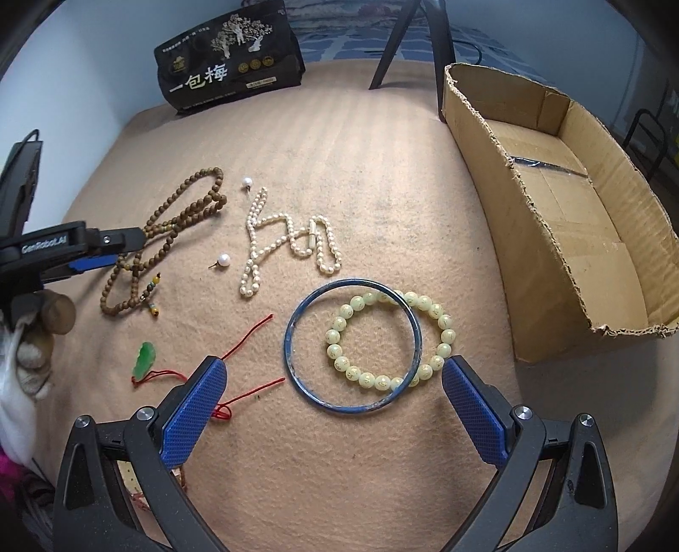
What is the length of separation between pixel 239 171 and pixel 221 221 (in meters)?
0.06

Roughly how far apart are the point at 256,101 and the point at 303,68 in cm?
10.5

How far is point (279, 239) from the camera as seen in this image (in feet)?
0.55

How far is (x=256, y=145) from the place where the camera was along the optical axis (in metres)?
0.23

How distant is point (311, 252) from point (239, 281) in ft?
0.17

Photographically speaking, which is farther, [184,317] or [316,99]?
[316,99]

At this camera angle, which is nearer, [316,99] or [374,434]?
[374,434]

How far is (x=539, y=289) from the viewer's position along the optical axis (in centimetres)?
8.4

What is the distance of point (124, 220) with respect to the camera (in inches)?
8.87

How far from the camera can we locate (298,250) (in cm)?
16.2

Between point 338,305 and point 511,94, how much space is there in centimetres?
28.1

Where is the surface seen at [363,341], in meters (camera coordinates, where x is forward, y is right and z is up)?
(0.132, 0.015, -0.031)

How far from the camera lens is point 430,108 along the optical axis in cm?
23.0

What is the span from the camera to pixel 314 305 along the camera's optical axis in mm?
145

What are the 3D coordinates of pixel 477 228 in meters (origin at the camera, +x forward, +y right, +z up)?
(0.151, 0.095, 0.036)

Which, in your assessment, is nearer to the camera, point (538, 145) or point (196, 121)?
point (538, 145)

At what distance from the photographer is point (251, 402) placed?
126mm

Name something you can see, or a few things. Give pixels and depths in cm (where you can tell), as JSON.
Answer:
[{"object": "rough-cut cardboard box", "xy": [564, 237]}, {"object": "black snack bag", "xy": [229, 55]}, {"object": "soft tan blanket", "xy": [361, 140], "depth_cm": 20.9}]
